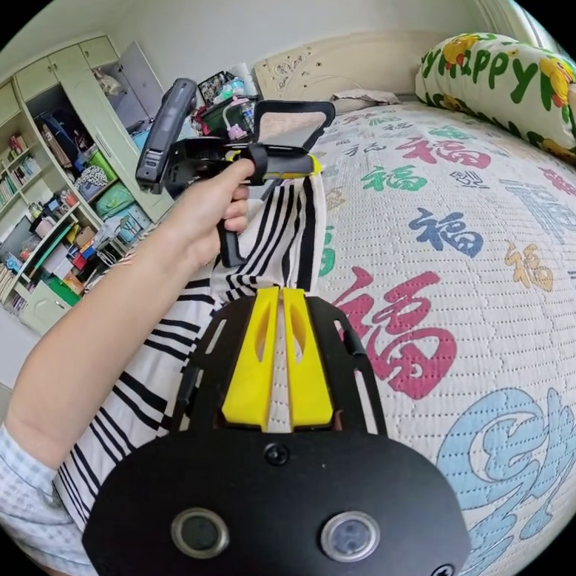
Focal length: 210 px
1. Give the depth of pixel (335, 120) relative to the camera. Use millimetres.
Its depth is about 996 millimetres.
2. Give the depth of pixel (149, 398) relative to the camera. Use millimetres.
Its depth is about 193 millimetres.
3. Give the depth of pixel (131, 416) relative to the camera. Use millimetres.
Its depth is about 182 millimetres.
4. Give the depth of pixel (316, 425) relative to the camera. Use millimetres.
Its depth is about 57 millimetres.
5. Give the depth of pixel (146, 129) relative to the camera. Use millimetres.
Its depth is about 1952 millimetres.
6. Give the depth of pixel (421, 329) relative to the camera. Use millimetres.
Its depth is about 159 millimetres.
